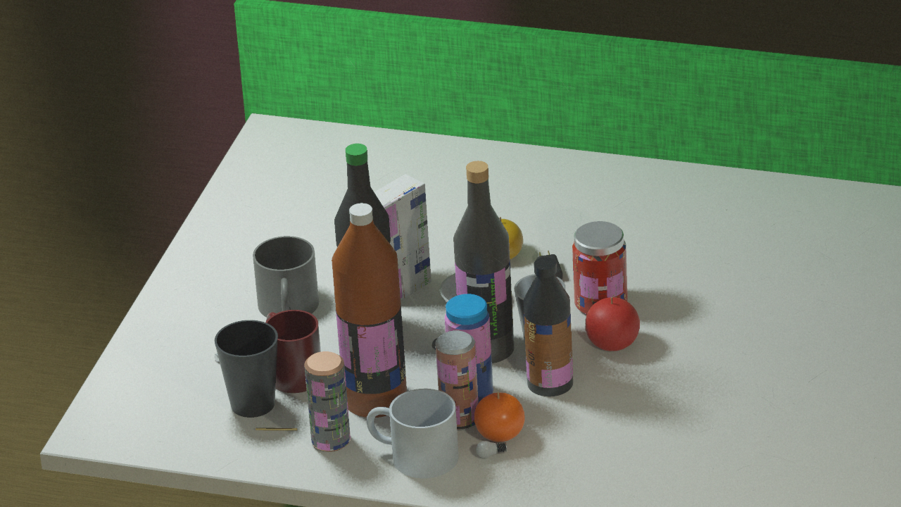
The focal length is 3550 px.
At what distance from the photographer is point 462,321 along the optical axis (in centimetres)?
476.1

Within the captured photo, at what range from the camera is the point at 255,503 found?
583.9cm

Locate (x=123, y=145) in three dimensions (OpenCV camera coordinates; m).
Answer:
(-0.625, -0.206, 6.777)

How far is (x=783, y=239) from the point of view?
5137 mm

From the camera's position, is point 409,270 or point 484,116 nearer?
point 409,270

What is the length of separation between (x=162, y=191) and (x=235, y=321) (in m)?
1.632

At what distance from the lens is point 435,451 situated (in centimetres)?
469.1

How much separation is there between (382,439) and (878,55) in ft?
7.987

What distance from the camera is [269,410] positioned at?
15.920 ft

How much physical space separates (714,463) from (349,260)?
55.5cm

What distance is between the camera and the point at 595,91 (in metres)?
5.295

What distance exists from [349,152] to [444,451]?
0.440 meters

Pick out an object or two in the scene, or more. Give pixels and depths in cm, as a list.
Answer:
- bulb (490, 448): 473.0 cm
- can (458, 374): 473.8 cm

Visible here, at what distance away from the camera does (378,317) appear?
4.740m

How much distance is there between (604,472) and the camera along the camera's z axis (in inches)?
185.16

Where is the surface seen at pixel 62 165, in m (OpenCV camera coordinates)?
(-0.735, -0.168, 6.730)

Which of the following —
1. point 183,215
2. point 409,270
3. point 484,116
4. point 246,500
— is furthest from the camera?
point 183,215

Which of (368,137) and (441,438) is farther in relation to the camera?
(368,137)
